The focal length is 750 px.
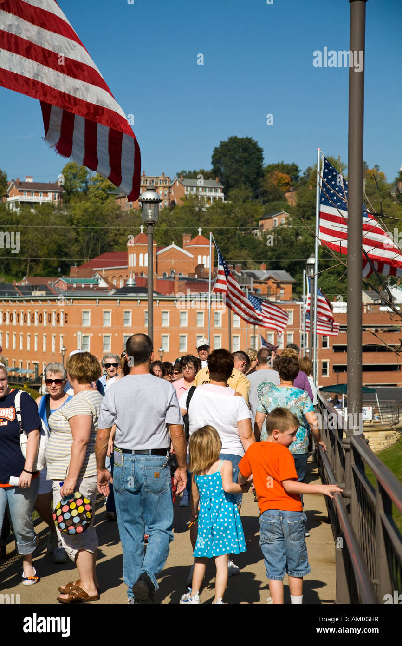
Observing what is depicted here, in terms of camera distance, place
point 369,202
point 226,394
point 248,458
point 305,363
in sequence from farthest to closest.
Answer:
1. point 305,363
2. point 369,202
3. point 226,394
4. point 248,458

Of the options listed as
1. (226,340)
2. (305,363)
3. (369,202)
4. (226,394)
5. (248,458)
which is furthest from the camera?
(226,340)

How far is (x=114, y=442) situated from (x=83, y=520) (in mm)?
673

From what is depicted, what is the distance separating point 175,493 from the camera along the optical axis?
20.0 feet

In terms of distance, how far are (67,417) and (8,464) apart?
675 millimetres

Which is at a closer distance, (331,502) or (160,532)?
(160,532)

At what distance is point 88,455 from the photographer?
6.14 metres

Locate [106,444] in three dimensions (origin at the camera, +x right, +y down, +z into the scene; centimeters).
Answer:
(-73, 94, 581)

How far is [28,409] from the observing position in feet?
20.6

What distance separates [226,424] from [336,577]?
1.49 m

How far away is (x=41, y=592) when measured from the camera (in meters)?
6.30

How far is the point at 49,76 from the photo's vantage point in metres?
4.85

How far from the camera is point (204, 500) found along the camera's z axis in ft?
19.1

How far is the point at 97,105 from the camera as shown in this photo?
5.18 meters

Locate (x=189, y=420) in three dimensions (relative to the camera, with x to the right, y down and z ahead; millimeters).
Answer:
(-103, 848, 6527)

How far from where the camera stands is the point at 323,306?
1019 inches

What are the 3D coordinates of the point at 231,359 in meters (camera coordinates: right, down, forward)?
(0.26, 0.31, 6.45)

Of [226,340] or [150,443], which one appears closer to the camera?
[150,443]

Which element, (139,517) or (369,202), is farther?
(369,202)

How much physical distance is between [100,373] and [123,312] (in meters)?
65.4

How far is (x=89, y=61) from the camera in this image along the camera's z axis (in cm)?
521

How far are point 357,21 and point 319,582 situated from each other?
4978 millimetres

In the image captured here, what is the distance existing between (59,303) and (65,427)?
217ft
